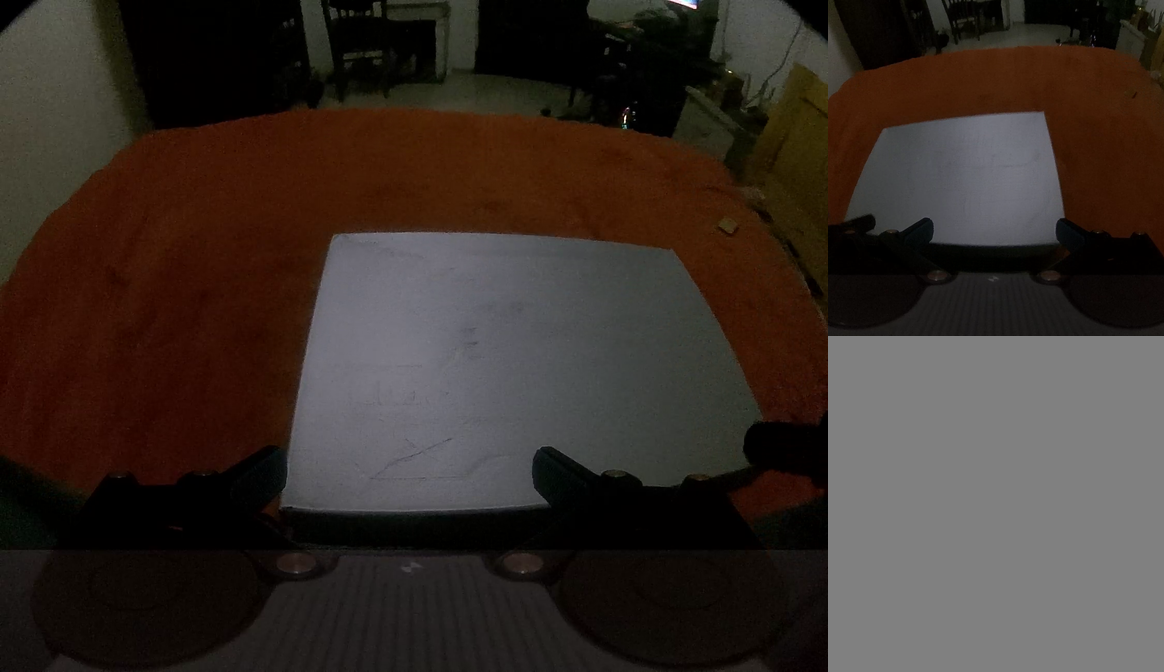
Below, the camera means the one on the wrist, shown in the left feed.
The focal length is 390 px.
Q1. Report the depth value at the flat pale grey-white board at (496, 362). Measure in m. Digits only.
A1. 0.250

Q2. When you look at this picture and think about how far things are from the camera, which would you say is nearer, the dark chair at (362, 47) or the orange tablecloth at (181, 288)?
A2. orange tablecloth

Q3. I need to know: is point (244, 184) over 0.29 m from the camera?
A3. yes

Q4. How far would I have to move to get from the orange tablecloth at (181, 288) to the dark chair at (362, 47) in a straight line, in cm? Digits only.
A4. 271.4

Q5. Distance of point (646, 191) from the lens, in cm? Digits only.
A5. 62.3

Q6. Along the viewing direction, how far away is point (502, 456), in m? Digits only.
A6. 0.210

